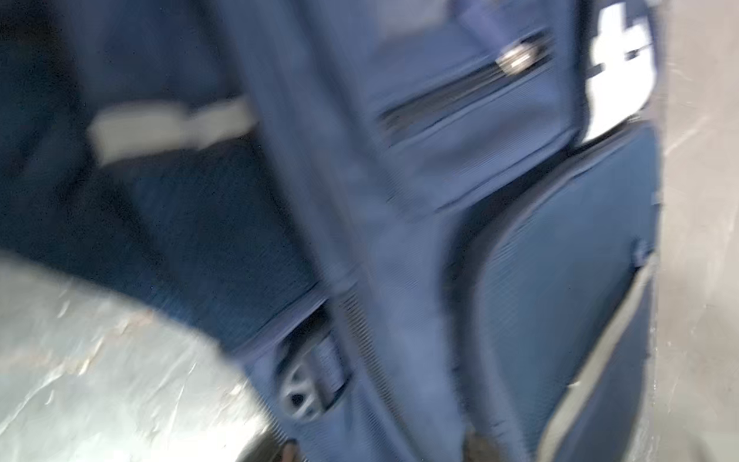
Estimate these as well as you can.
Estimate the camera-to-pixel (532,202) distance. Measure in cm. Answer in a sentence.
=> From the lens, pixel (532,202) is about 17.9 centimetres away.
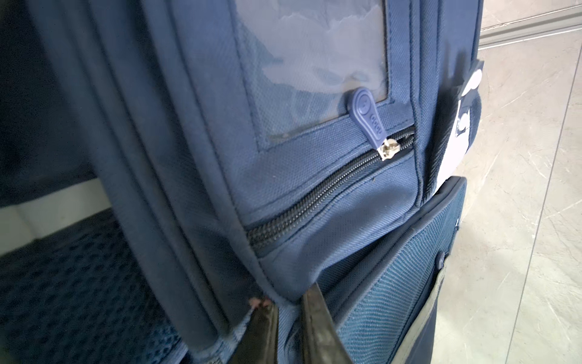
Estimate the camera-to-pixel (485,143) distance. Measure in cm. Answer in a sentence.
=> From the lens, pixel (485,143) is about 54.2 centimetres away.
